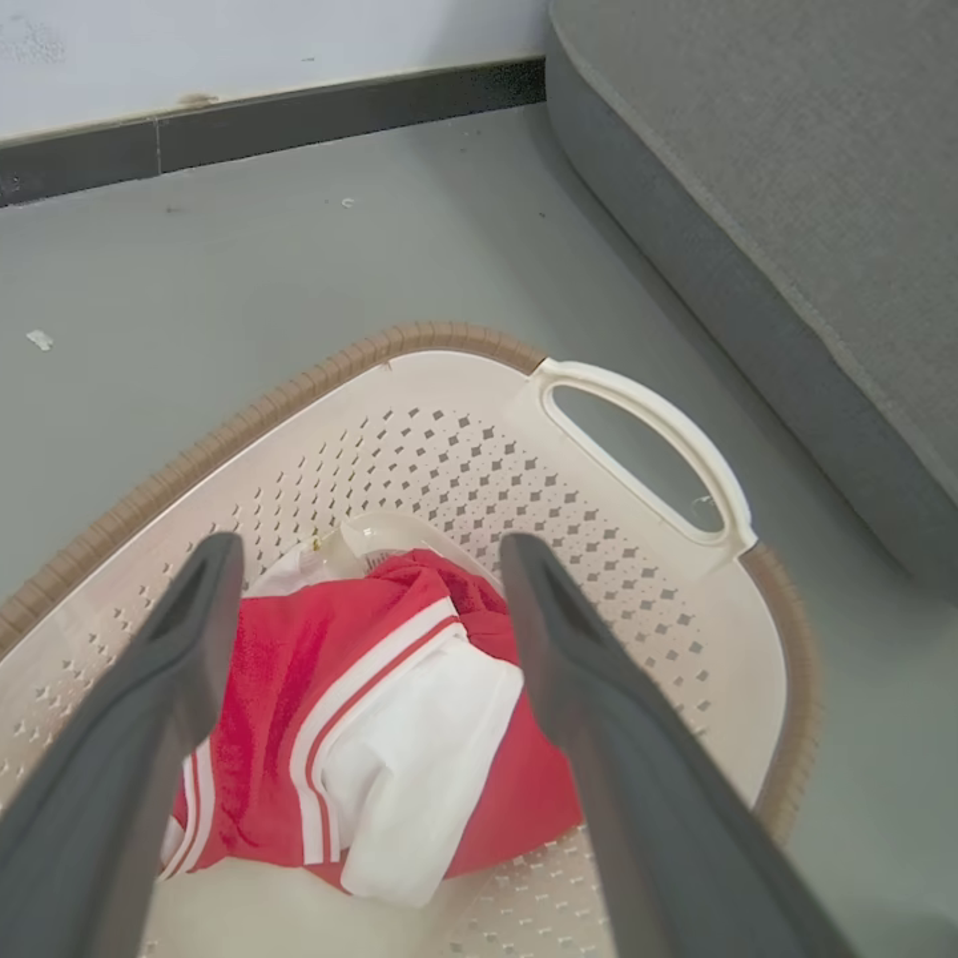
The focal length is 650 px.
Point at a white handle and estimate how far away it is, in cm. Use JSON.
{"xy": [720, 540], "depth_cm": 25.5}
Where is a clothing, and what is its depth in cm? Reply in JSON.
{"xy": [377, 773], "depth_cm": 25.8}
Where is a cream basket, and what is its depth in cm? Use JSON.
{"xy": [423, 430], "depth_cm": 31.2}
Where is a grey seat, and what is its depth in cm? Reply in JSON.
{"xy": [914, 184], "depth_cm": 31.2}
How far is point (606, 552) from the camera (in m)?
0.298
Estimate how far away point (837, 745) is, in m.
0.399
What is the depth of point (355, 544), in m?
0.353
